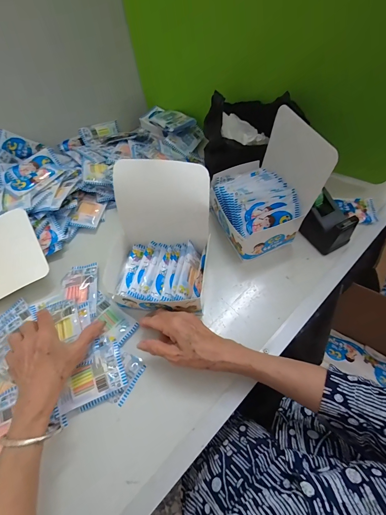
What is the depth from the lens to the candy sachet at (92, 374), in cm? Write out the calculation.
Edge pixels: (58, 403), (126, 375)
Physical span parallel to the image plane ~ 10.6 cm
Span in pixels = sqrt((126 - 58)**2 + (403 - 375)**2) = 74 px
Focal length ~ 260 px
Depth = focal length * physical span / span in pixels = 260 * 10.6 / 74 = 37.2 cm
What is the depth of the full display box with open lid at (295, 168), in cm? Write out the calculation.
Edge pixels: (327, 141), (230, 241)
Physical span parallel to the image plane ~ 23.5 cm
Span in pixels = sqrt((327 - 230)**2 + (241 - 141)**2) = 139 px
Depth = focal length * physical span / span in pixels = 260 * 23.5 / 139 = 44.0 cm
